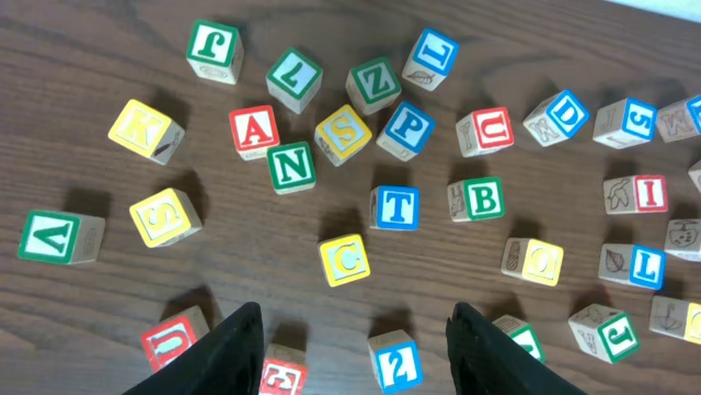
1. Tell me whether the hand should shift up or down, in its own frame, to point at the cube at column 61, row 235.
Down.
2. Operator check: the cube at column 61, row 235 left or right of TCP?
Left.
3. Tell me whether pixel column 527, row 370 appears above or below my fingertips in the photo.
Below.
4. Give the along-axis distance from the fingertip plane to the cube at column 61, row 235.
4.5 in.
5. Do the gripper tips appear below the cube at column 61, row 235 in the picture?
Yes.
